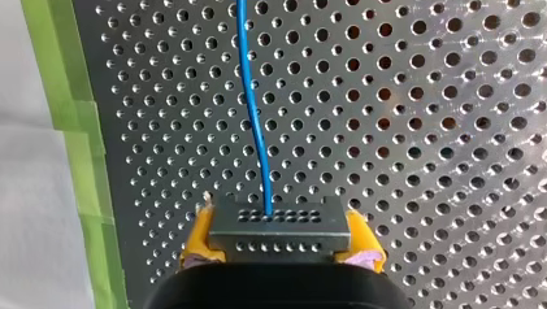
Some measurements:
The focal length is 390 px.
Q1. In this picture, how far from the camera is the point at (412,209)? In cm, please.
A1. The depth is 28.2cm.

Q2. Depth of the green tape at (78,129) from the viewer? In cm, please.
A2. That's 34.6cm.

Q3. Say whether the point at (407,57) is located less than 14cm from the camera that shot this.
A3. no

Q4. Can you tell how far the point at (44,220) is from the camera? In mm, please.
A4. Maybe 402mm.

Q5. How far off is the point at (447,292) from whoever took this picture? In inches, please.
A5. The camera is 11.4in from the point at (447,292).

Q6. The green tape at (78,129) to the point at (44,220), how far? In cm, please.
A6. Roughly 12.3cm in a straight line.

